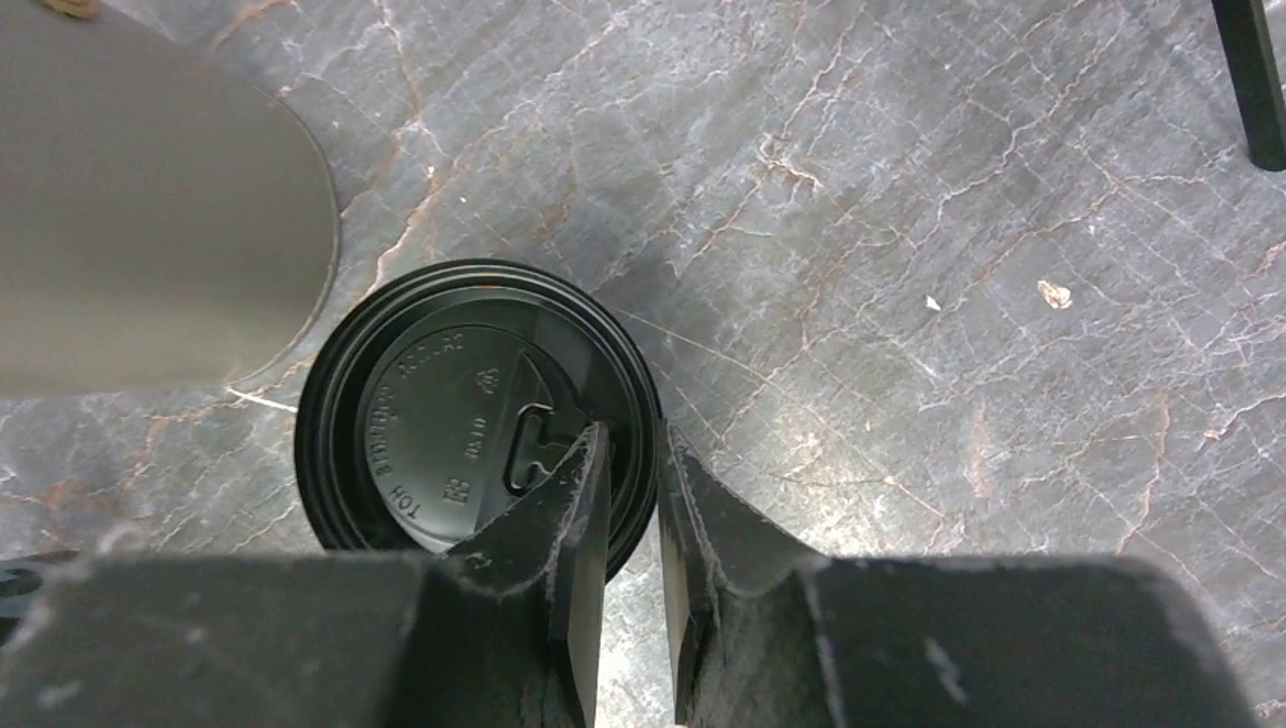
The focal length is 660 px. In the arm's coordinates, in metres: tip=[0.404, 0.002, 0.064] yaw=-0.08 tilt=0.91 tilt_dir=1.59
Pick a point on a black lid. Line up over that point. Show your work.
Black lid: at (475, 363)
Going straight down, the gripper lands at: (639, 435)
Offset right in the picture ≈ -0.042 m
Offset up in the picture ≈ 0.018 m
Picture right, in the arm's axes = (cos(yaw), sin(yaw)) = (cos(-0.08), sin(-0.08)) = (0.997, -0.080)
Picture up, in the arm's axes = (-sin(yaw), cos(yaw)) = (0.080, 0.997)
Move = offset right × picture right + offset up × picture up = -0.042 × (0.997, -0.080) + 0.018 × (0.080, 0.997) = (-0.040, 0.021) m
New position = tip + move = (0.404, 0.002) + (-0.040, 0.021) = (0.364, 0.023) m
Length of the move = √((-0.040)² + 0.021²) = 0.045 m
Already lined up (within 0.02 m)? 0.045 ≥ 0.02, so no
